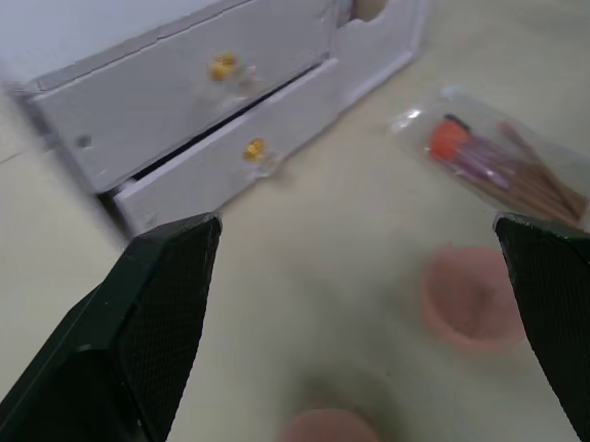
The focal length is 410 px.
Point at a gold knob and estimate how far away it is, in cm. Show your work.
Location: (253, 152)
Opposite edges: (249, 160), (260, 138)
Apparent size = √((260 − 249)² + (160 − 138)²) = 25 px
Physical size ≈ 1.4 cm
Depth = focal length × physical size ÷ apparent size = 410 × 1.4 ÷ 25 = 23.0 cm
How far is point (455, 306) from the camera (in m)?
0.20
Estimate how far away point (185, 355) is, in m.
0.08
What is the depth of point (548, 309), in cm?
7.8
